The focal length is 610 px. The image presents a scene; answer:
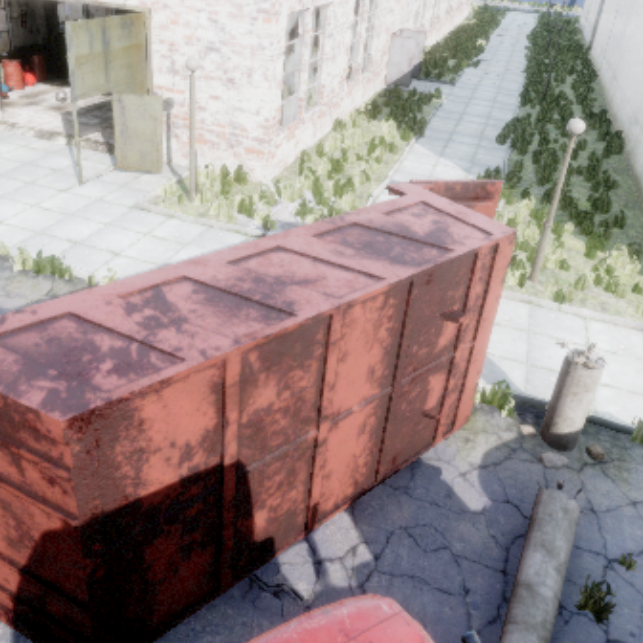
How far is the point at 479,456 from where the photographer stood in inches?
345

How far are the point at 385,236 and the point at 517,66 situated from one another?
105 ft

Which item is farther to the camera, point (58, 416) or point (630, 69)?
point (630, 69)

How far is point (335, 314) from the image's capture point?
5.73 m

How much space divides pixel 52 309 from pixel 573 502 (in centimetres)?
627

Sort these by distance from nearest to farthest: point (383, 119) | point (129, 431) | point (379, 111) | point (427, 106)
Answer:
1. point (129, 431)
2. point (383, 119)
3. point (379, 111)
4. point (427, 106)

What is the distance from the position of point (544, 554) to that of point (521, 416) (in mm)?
2670

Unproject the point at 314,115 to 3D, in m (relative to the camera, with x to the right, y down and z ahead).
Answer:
(-0.21, -6.46, 18.34)

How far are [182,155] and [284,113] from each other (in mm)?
4216

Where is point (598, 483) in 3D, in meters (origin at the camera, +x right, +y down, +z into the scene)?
(3.63, 2.04, 8.59)

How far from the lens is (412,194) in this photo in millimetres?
8060

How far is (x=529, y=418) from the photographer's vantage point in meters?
9.48

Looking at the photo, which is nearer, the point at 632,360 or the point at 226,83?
the point at 632,360

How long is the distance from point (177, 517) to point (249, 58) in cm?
1188

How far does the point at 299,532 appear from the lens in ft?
24.1

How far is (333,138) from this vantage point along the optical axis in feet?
60.3

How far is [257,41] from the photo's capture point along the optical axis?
45.9 ft

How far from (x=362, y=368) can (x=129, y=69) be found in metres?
11.9

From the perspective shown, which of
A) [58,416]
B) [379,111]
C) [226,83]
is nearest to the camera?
[58,416]

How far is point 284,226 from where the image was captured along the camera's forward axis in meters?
13.9

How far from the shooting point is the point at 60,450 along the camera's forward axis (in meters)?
4.45

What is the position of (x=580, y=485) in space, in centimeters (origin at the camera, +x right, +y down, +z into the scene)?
(338, 205, 853)
